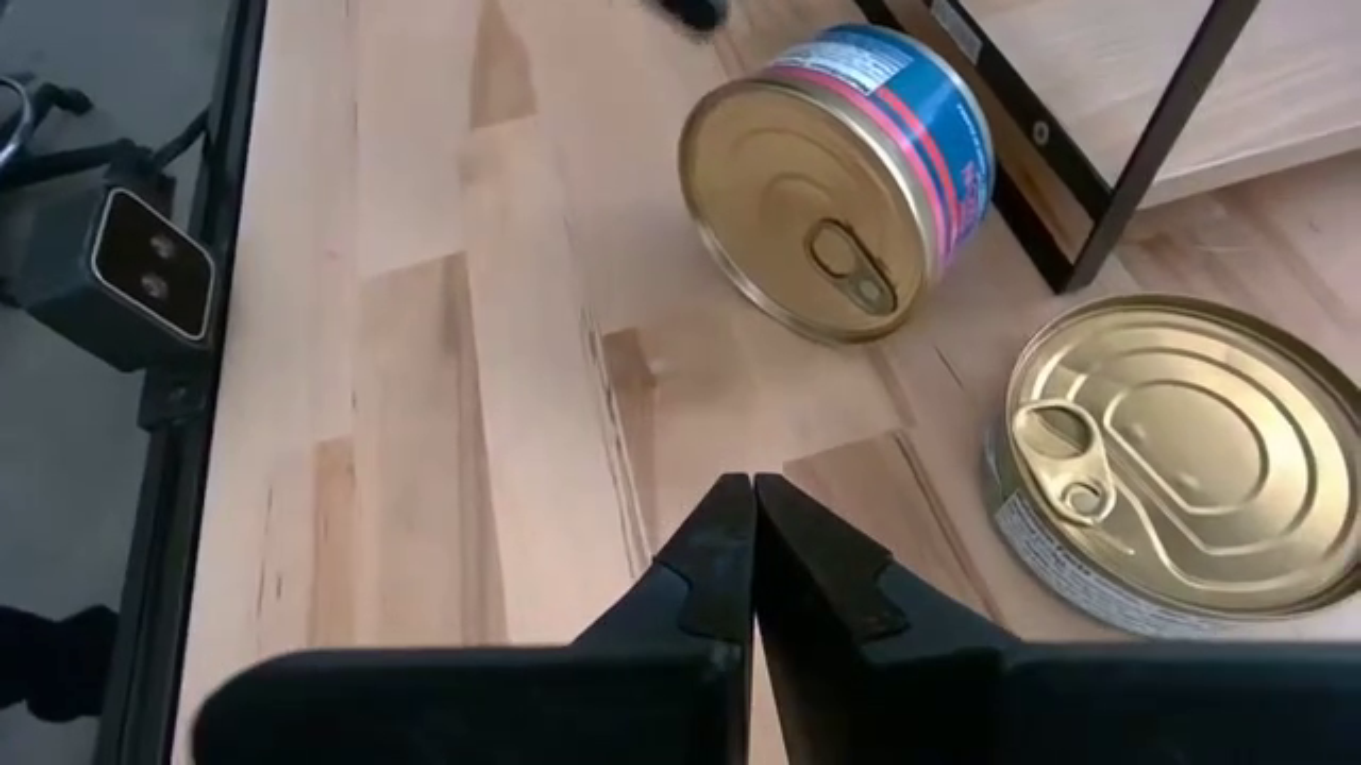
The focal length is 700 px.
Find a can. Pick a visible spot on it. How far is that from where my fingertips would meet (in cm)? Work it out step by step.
Where the fingertips would meet: at (763, 503), depth ≈ 10.9 cm
Can: at (838, 145), depth ≈ 16.7 cm
Forward = object depth − fingertip depth = 16.7 − 10.9 = 5.8 cm
Right of the fingertips ≈ 2.4 cm
Down from the fingertips ≈ -7.6 cm
Total distance = √(forward² + right² + down²) = √(5.8² + 2.4² + (-7.6)²) = 9.9 cm
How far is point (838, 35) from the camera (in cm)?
18.2
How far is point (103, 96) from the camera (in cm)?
174.5
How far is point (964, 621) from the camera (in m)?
0.063
